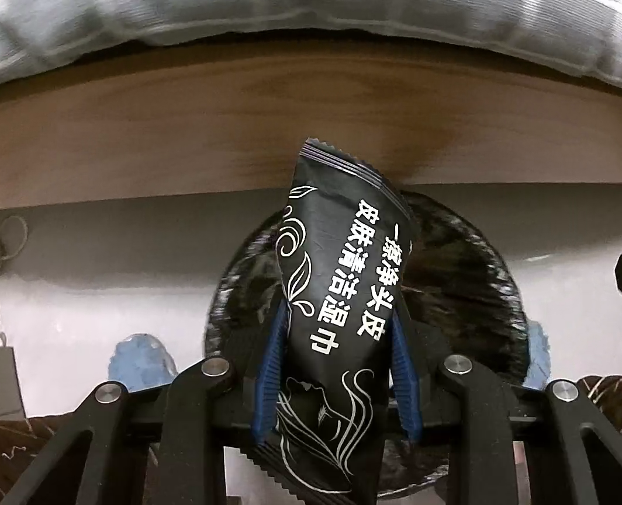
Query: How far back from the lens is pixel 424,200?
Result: 30.4 cm, roughly.
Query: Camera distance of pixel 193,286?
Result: It's about 52.9 cm away.
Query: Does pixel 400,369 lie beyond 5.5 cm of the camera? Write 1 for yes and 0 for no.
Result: 1
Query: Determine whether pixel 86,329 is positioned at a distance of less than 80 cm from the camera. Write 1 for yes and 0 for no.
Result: 1
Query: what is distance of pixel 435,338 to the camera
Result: Maybe 9.1 cm.
